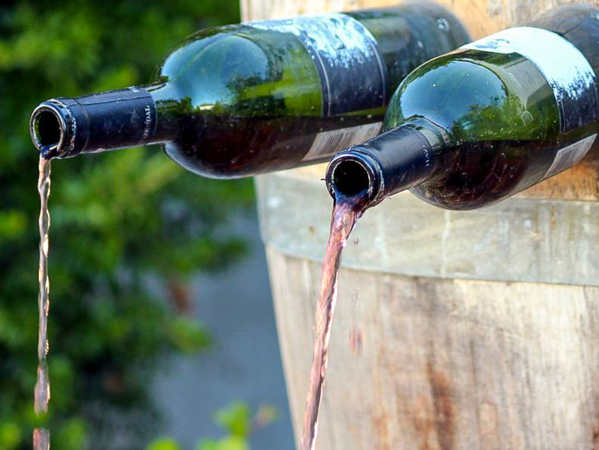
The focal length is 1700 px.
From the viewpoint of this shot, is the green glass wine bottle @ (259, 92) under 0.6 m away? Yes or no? No
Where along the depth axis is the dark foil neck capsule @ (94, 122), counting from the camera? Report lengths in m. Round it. Approximately 0.82 m
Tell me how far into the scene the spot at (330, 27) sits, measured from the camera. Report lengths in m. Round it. Approximately 0.93 m
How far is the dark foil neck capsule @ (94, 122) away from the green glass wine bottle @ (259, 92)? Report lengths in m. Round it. Approximately 0.09 m
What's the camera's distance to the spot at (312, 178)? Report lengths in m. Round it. Approximately 1.07 m
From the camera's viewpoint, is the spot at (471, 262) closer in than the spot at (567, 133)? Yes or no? No
